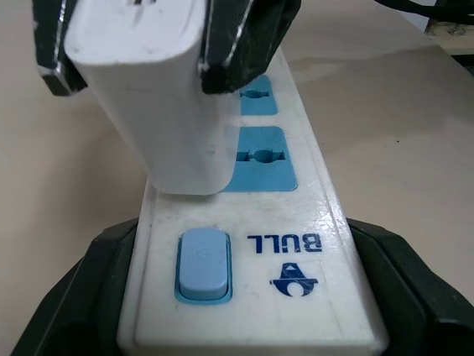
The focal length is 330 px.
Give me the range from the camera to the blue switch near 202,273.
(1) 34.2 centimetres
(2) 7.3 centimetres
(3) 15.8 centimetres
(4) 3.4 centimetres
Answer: 2
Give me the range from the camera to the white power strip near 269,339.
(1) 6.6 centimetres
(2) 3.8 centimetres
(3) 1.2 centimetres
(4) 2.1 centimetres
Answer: 1
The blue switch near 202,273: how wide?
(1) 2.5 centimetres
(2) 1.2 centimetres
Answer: 2
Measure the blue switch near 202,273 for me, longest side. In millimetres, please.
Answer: 18 millimetres.
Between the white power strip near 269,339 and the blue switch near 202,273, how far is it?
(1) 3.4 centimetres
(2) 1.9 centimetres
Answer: 2
